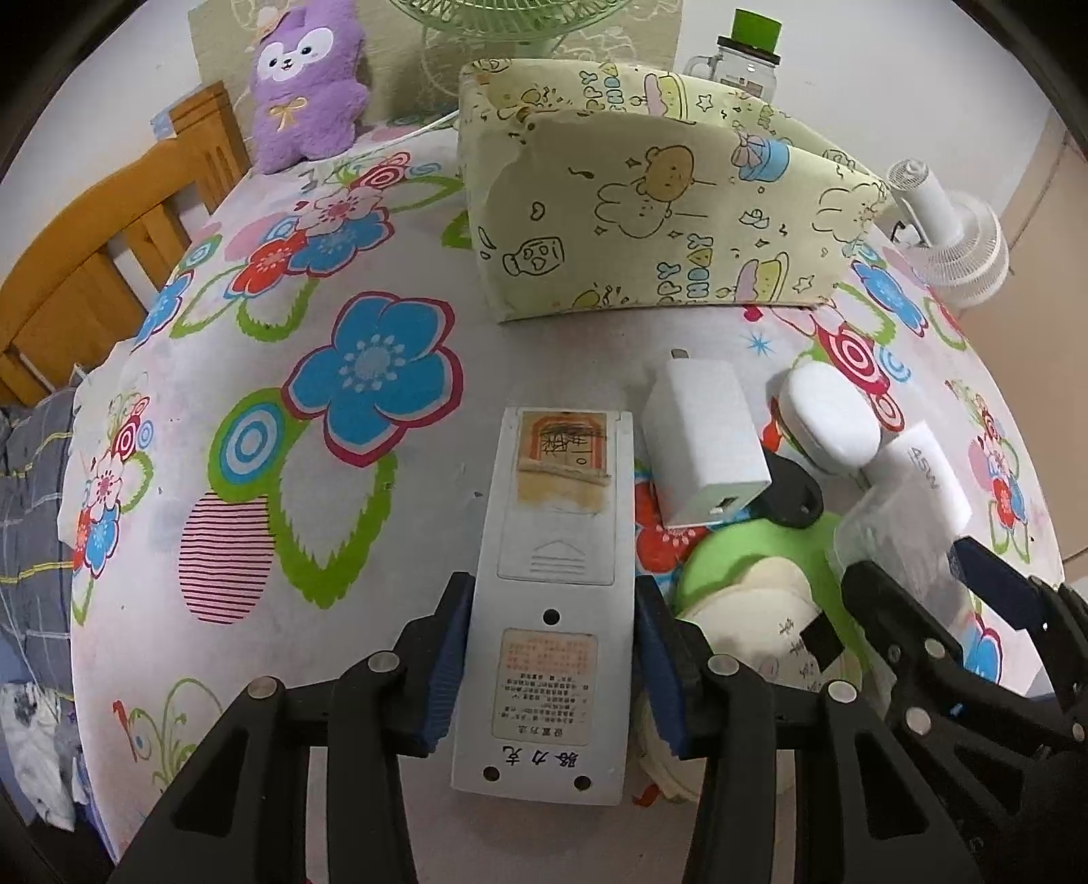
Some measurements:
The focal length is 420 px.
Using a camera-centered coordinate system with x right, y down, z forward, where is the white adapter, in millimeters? (45, -9, 116)
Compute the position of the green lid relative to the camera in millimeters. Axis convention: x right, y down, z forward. (68, 26, 130)
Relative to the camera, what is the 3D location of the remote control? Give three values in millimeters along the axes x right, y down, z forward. (2, 27, 108)
